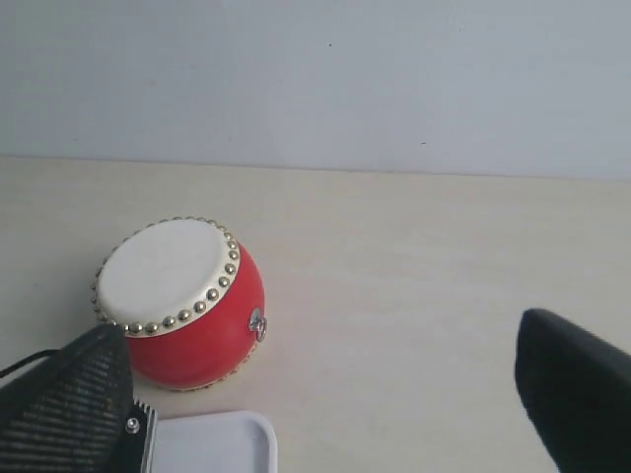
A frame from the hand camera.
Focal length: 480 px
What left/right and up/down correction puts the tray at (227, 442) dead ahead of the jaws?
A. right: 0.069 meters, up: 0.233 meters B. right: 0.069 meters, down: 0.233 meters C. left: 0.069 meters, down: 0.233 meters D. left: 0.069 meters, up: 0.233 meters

C

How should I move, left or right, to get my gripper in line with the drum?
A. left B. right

A

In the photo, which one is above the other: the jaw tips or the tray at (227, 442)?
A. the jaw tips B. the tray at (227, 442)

A

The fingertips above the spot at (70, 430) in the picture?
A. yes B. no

A

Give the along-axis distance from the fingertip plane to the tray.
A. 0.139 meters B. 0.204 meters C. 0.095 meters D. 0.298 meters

B

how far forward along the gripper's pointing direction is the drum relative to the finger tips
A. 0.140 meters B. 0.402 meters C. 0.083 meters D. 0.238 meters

D

